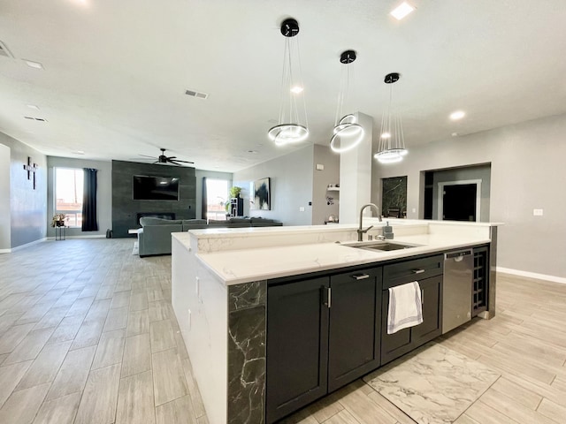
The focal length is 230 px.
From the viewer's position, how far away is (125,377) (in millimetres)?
1660

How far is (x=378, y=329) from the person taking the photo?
1615 mm

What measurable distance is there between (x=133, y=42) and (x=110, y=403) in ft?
9.98

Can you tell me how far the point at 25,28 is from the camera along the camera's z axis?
84.4 inches

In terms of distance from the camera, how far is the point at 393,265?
5.51 feet

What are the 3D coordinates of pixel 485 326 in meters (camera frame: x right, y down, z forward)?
(2.15, 1.21, 2.44)

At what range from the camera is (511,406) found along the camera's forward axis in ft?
4.75

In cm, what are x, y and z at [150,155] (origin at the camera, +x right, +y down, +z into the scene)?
(-446, -189, 778)

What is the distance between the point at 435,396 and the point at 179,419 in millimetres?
1621

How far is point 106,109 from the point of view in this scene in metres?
3.96

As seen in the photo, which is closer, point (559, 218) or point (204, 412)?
point (204, 412)

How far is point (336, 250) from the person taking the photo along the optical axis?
1.83 m

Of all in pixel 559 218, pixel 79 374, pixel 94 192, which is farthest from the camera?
pixel 94 192

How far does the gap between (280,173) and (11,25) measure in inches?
222

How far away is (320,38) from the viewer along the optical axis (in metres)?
2.20

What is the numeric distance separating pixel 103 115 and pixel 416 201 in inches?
280

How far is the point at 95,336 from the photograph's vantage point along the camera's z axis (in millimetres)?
2172

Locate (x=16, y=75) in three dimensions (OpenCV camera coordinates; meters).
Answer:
(-3.40, -1.74, 2.94)

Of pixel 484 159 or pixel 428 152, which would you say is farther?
pixel 428 152

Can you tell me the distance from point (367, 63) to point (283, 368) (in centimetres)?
297

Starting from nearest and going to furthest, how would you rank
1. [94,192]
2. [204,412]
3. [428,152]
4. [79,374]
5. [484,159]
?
[204,412]
[79,374]
[484,159]
[428,152]
[94,192]

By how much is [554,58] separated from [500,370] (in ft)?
10.3

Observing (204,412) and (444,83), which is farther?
(444,83)
